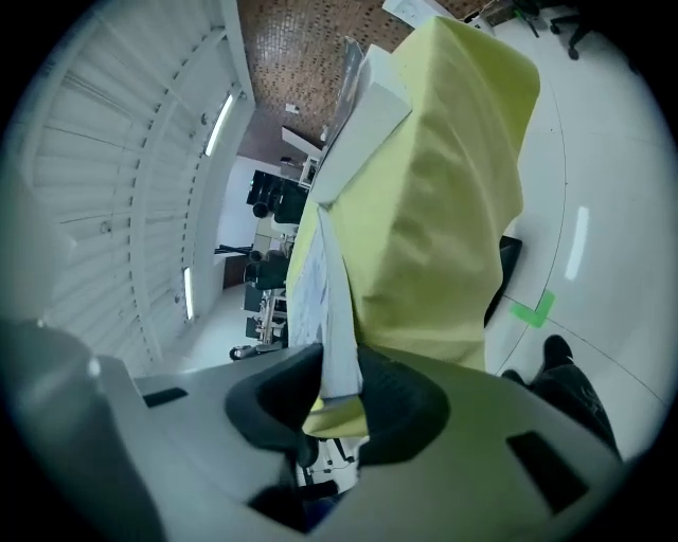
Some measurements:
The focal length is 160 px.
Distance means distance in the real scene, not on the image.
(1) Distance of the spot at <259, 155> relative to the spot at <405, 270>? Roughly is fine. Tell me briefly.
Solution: Straight line: 27 ft.
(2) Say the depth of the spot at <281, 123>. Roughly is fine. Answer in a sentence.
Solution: The depth is 11 ft.
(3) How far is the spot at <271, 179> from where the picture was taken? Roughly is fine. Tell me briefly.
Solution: Approximately 24 ft.
